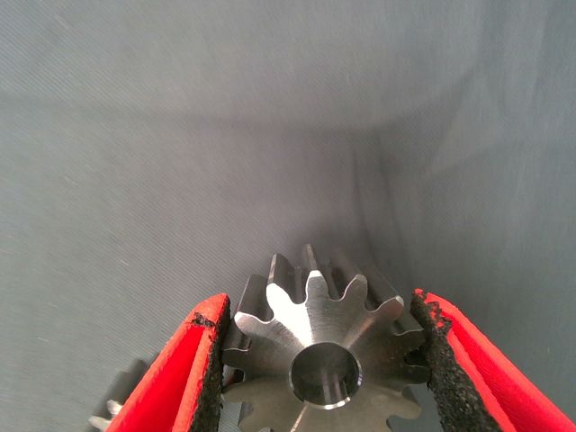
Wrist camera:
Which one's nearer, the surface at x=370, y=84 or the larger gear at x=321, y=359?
the larger gear at x=321, y=359
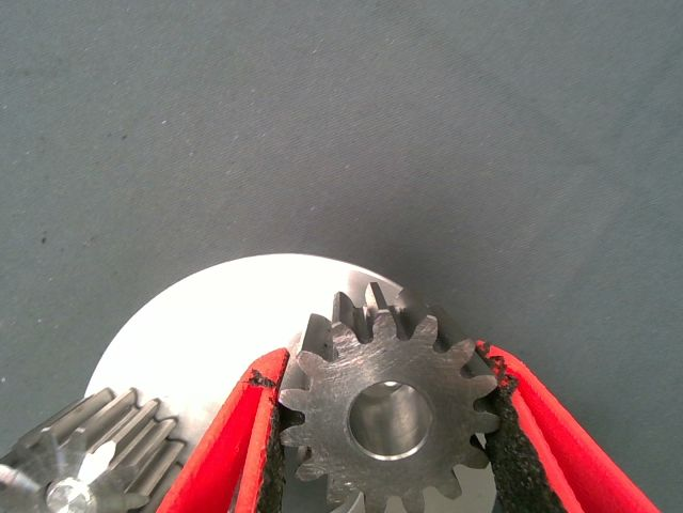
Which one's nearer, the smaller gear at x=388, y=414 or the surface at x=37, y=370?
the smaller gear at x=388, y=414
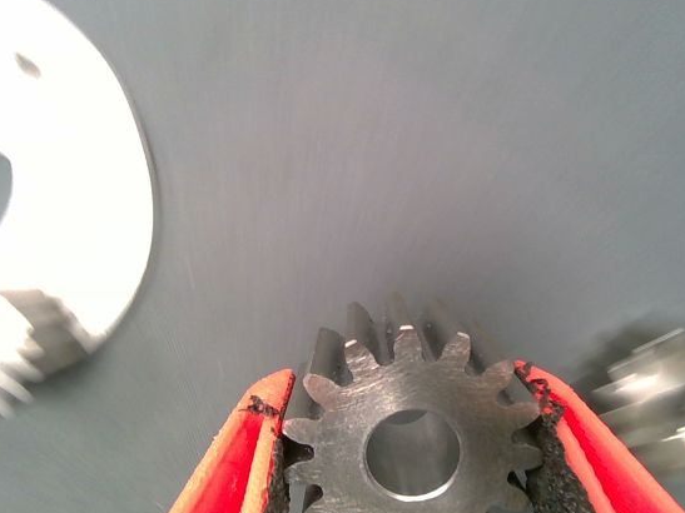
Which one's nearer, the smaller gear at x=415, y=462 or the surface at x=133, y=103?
the smaller gear at x=415, y=462
